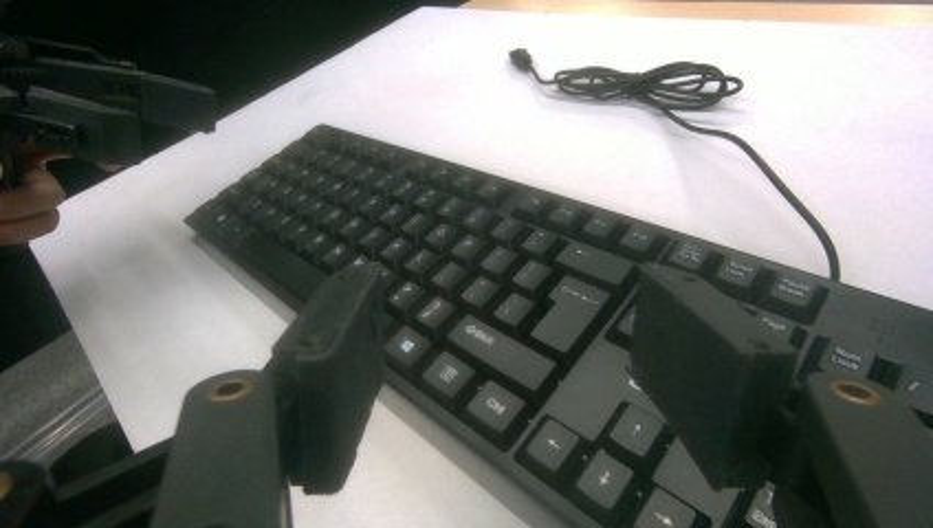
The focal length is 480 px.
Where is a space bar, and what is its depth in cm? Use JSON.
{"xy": [293, 278], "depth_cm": 25.2}
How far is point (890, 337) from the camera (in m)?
0.15
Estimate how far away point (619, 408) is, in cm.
16.1
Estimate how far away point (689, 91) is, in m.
0.31
